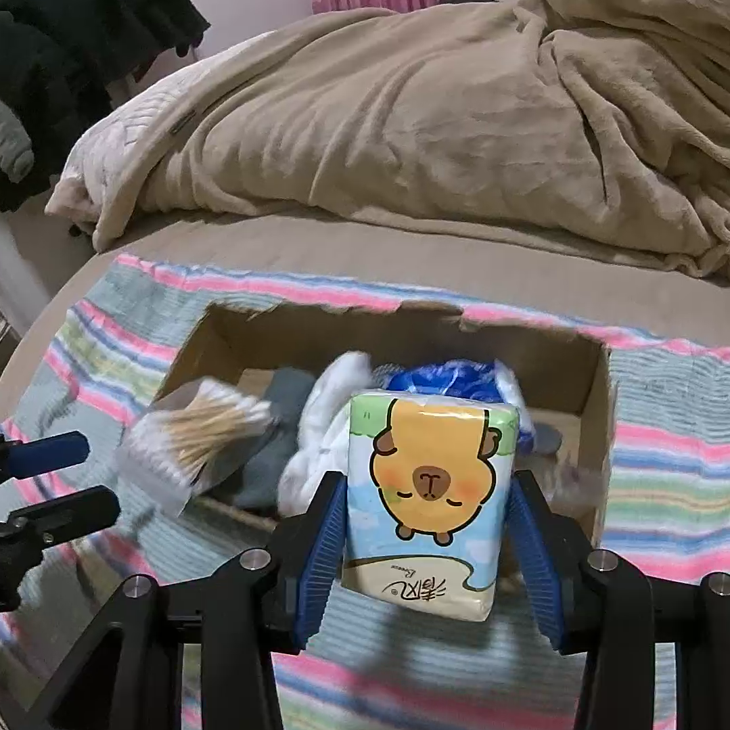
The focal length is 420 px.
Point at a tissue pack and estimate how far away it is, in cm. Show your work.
Location: (431, 504)
Endpoints: (346, 494), (505, 515)
Size in the image = sqrt((505 - 346)^2 + (515 - 494)^2) = 160 px
Physical size: about 4.4 cm
Distance from the camera = focal length * physical size / size in the image = 420 * 4.4 / 160 = 11.6 cm
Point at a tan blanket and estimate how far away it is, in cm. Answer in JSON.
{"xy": [502, 118], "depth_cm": 34.6}
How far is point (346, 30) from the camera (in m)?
0.498
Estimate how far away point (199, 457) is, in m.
0.186
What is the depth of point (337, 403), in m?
0.203
